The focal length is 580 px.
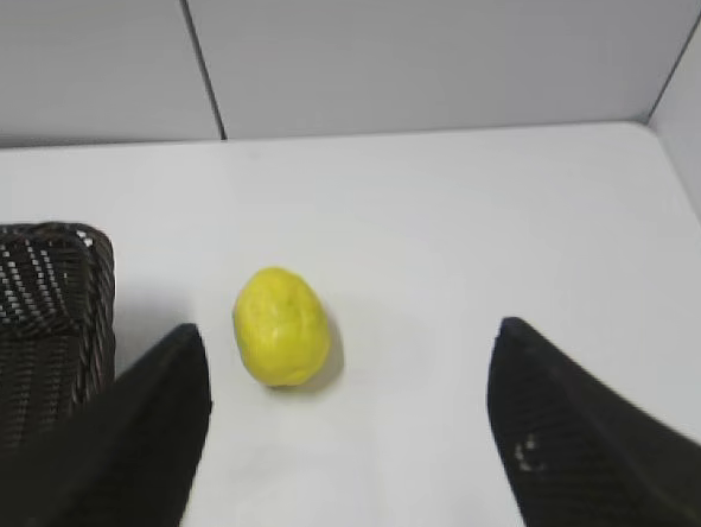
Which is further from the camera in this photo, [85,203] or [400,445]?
[85,203]

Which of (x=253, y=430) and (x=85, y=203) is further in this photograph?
(x=85, y=203)

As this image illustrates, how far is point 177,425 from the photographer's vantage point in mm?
106

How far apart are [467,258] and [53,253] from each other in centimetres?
29.5

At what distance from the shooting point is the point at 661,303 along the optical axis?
1.392ft

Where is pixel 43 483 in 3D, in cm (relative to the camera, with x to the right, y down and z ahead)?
(-3.5, 2.5, 6.9)

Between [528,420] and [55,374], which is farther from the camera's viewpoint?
[55,374]

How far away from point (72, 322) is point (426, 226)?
0.277 metres

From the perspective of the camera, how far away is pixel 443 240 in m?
0.462

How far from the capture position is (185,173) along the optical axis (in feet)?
1.709

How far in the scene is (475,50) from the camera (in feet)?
1.560

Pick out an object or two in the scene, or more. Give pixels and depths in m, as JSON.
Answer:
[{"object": "lemon", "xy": [282, 325], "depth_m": 0.358}]

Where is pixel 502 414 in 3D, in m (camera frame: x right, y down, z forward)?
(0.030, 0.030, 0.117)

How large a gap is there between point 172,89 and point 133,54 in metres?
0.042

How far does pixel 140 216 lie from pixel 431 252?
246 mm

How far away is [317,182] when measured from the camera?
0.505 meters

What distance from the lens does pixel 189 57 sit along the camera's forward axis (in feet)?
1.570

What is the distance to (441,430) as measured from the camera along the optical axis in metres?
0.377
